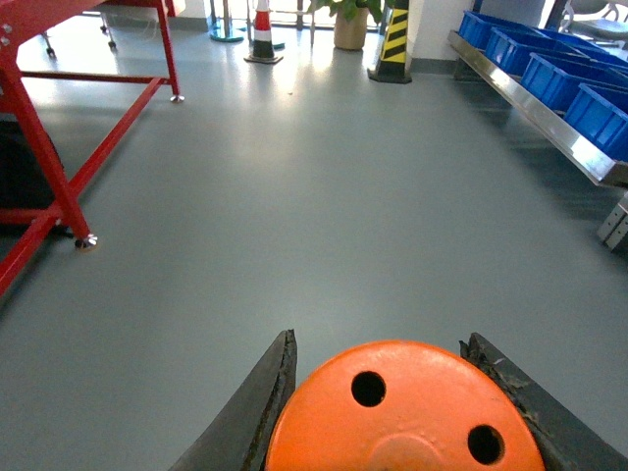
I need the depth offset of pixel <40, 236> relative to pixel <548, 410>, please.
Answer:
128.2 cm
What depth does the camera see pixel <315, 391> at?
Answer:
6.8 cm
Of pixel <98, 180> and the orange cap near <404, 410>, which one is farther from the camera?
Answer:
Pixel <98, 180>
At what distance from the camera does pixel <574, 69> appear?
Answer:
217.6 cm
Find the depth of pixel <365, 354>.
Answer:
7.2 cm
